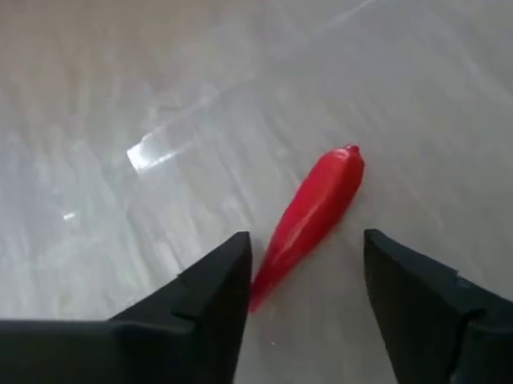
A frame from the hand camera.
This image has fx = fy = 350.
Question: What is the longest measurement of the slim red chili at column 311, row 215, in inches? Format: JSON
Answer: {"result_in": 2.1}

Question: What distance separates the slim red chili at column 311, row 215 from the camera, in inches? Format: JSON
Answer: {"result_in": 3.7}

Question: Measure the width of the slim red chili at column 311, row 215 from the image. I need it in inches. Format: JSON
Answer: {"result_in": 0.5}

